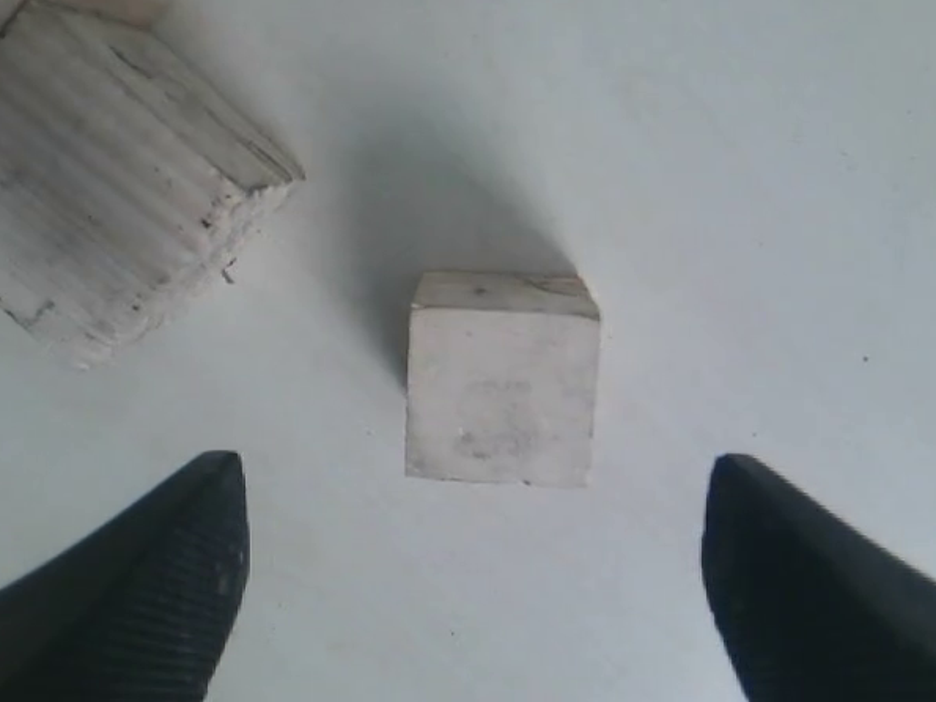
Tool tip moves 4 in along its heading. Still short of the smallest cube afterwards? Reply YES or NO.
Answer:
NO
